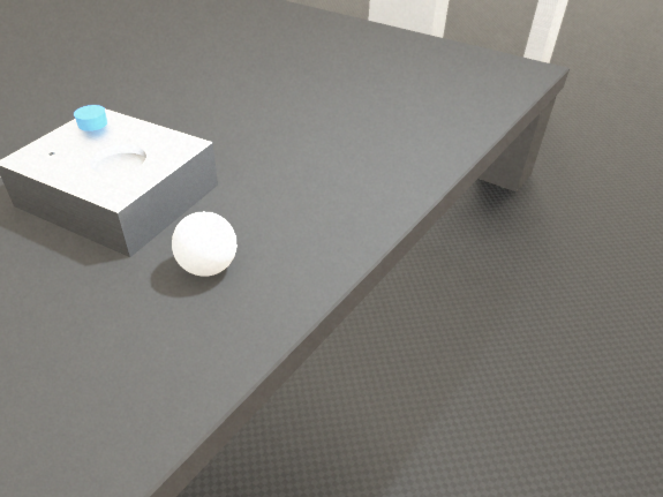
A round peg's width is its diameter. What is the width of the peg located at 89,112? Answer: 3.0 cm.
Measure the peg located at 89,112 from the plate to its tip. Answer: 1.2 cm.
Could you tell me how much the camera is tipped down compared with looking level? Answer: 40 deg.
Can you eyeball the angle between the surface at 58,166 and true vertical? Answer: 90 deg.
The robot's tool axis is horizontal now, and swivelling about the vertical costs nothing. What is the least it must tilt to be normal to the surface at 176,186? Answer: 0 deg.
